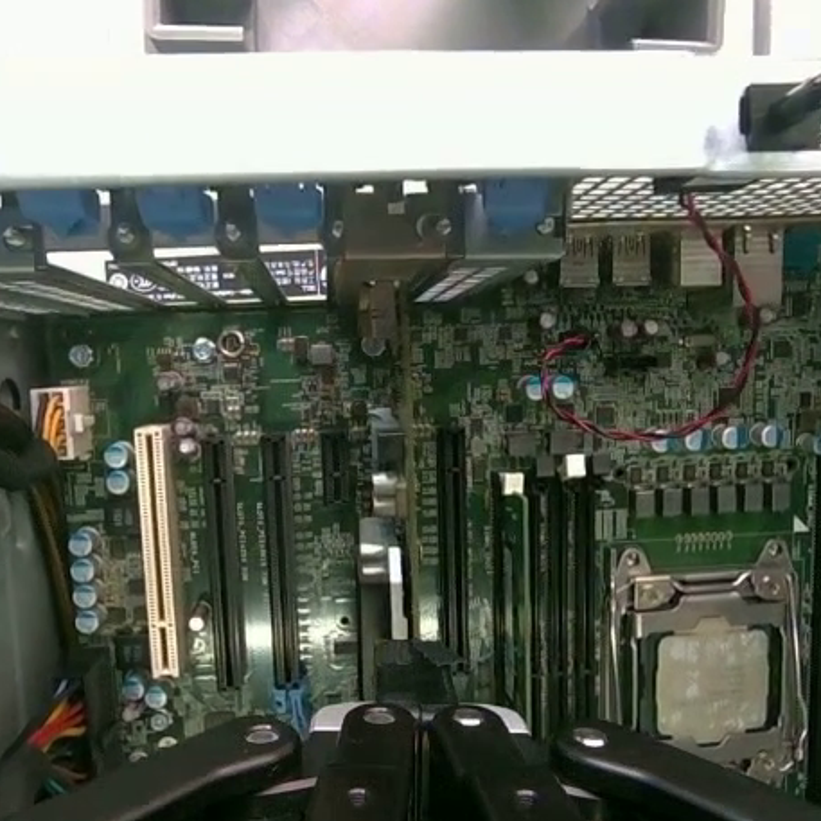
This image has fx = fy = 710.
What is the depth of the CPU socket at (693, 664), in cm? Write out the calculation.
True size ~ 7.4 cm
Opposite edges: (608, 669), (800, 659)
Size in the image = sqrt((800 - 608)**2 + (669 - 659)**2) = 192 px
Depth = focal length * true size / size in the image = 710 * 7.4 / 192 = 27.4 cm
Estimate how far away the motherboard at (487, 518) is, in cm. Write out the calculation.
True size ~ 27.0 cm
Opposite edges: (73, 531), (814, 508)
Size in the image = sqrt((814 - 73)**2 + (531 - 508)**2) = 741 px
Depth = focal length * true size / size in the image = 710 * 27.0 / 741 = 25.9 cm
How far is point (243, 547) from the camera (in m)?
0.250
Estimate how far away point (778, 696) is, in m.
0.266
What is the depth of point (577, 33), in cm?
25.9
